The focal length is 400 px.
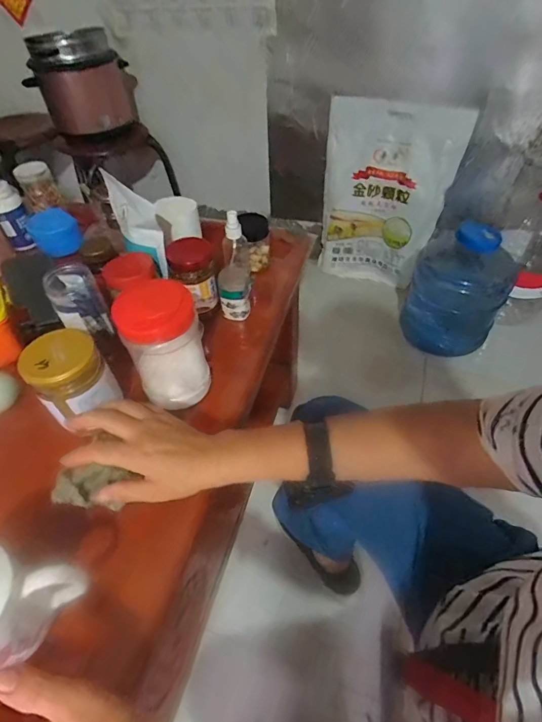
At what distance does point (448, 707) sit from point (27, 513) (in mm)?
438

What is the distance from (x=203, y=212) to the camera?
1.476 m

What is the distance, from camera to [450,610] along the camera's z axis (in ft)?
1.371

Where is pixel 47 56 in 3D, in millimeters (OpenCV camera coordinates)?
(-574, -782, 1018)

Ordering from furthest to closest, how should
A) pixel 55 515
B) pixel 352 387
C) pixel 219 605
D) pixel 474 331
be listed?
pixel 352 387
pixel 474 331
pixel 219 605
pixel 55 515

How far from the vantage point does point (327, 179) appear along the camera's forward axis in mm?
1282

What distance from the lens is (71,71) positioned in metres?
1.050

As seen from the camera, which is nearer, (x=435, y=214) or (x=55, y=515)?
(x=55, y=515)

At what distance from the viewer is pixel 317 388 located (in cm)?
119.8

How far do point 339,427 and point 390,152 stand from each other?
1069mm

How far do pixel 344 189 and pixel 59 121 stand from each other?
0.879 metres

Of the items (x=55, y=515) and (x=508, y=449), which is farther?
(x=55, y=515)

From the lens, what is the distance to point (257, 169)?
1474 millimetres

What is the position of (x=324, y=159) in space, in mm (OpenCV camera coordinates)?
(172, -643, 1266)

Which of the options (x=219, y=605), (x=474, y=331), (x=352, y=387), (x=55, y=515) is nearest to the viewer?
(x=55, y=515)

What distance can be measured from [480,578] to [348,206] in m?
1.133

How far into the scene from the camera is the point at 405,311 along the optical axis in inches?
44.74

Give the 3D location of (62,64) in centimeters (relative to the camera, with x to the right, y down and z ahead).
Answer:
(-54.3, -77.2, 103.1)

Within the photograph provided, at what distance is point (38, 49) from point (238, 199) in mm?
814

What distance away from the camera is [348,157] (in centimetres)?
123.2

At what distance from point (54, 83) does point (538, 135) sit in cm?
134.0

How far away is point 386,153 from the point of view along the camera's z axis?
3.837 feet

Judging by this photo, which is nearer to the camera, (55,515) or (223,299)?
(55,515)
